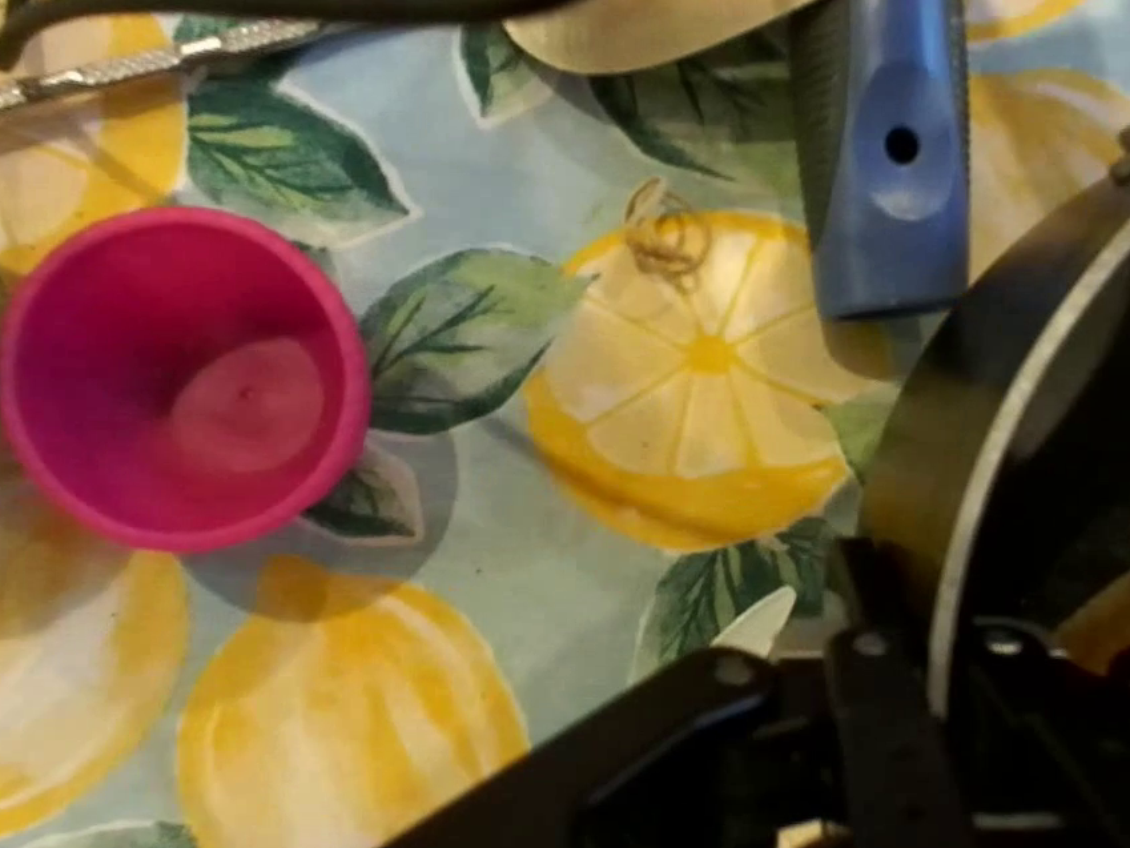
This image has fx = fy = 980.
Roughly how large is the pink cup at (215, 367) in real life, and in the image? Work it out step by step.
True size ≈ 5.9 cm
Opposite edges: (9, 437), (355, 321)
Size in pixels = sqrt((355 - 9)^2 + (437 - 321)^2) = 365 px
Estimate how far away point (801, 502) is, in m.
0.212
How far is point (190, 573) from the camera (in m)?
0.198
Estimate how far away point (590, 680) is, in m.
0.207
